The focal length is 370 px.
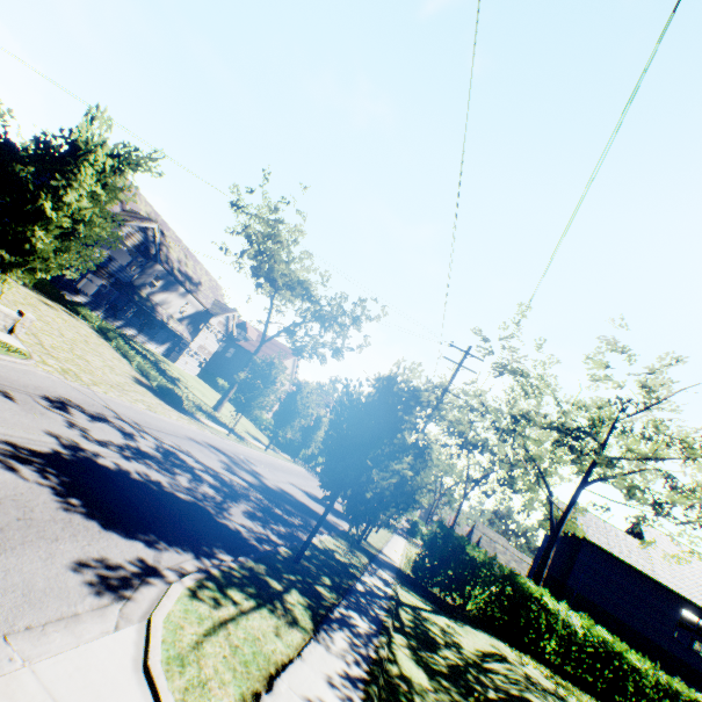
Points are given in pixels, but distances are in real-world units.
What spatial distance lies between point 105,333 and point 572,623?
103ft

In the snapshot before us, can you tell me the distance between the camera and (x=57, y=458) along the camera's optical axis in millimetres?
7038

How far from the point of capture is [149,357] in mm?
29928

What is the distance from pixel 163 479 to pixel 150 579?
467 centimetres

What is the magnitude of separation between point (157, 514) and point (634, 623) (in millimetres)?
31495

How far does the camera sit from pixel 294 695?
496 cm

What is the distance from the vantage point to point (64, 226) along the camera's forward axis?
10646mm

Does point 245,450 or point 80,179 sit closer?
point 80,179

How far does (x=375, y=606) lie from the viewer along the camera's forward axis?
10826mm

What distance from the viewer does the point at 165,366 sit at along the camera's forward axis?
32919 millimetres

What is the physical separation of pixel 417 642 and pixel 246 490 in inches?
300

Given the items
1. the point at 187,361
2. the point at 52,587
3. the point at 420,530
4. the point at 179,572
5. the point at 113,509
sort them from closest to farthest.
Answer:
the point at 52,587
the point at 179,572
the point at 113,509
the point at 187,361
the point at 420,530

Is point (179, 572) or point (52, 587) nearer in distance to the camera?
point (52, 587)

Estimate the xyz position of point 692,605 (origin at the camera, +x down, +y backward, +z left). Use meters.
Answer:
(16.36, -24.43, -21.93)

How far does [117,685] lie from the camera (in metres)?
3.58

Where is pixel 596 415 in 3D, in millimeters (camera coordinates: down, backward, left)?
(2992, -17288, -11288)

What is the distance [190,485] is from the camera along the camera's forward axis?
1065 centimetres

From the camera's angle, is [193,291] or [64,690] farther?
[193,291]

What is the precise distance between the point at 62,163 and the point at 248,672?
12.6m

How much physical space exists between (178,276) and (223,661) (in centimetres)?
3691

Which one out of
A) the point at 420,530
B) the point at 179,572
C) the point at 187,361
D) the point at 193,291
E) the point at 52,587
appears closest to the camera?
the point at 52,587

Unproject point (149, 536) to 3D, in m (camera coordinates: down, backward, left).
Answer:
(3.31, -6.59, 3.60)

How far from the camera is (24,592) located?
3873 mm
